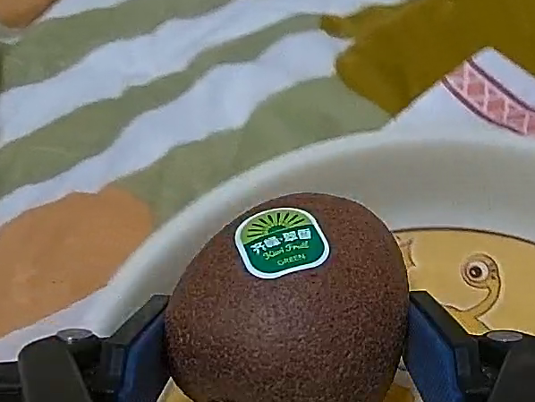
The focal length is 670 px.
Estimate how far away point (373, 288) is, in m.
0.130
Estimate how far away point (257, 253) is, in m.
0.130
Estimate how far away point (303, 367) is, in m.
0.121
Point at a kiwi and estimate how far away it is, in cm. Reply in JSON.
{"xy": [285, 319], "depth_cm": 12.2}
